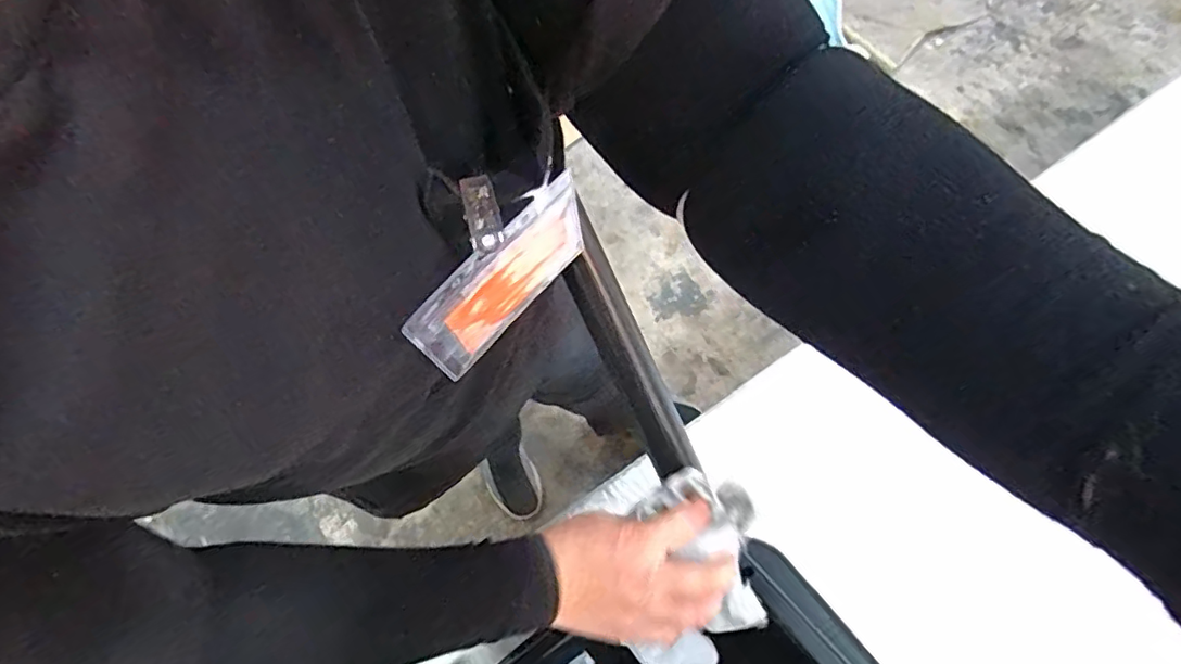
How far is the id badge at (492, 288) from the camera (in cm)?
29.5
